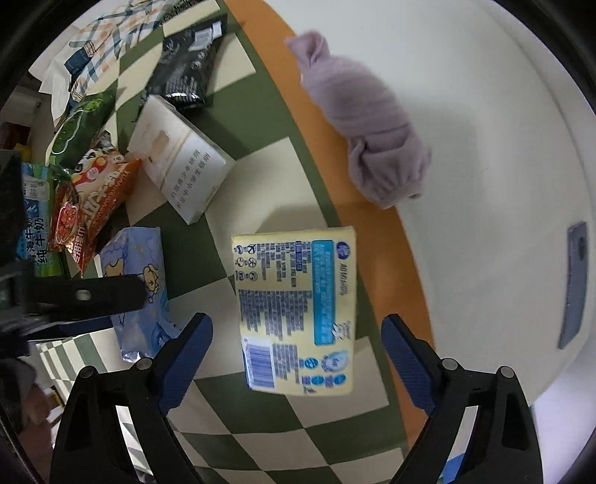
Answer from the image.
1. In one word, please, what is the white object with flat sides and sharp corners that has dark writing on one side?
Box
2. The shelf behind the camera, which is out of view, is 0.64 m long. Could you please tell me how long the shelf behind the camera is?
0.64 m
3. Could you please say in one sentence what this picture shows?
A gripper is held over a green-and-cream checkered cloth with a pale yellow printed pack, a white box, several colourful packets and a rolled mauve cloth nearby.
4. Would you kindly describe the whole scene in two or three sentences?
The view looks down on a checkered surface with an orange border, next to a plain white area. A pale yellow pack with blue printing lies between the two gripper fingers, and a white box and several shiny packets are to its upper left. A bundled mauve cloth rests near the orange border at the top.
5. I'd like the distance from the camera to the yellow tissue pack at (296,313). No need to be exact.
4 inches
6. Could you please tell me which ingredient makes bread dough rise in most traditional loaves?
Yeast
